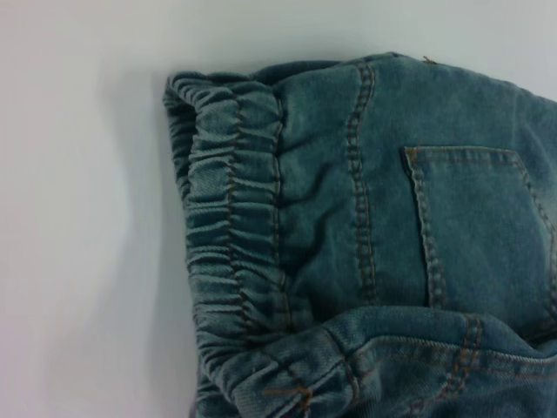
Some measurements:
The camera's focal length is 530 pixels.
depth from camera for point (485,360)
about 24.0 cm
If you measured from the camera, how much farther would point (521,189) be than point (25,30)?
about 13.3 cm
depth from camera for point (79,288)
about 19.1 cm
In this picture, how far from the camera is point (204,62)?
about 24.2 cm
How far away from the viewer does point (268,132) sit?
about 22.5 cm
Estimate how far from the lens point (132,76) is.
about 22.2 cm
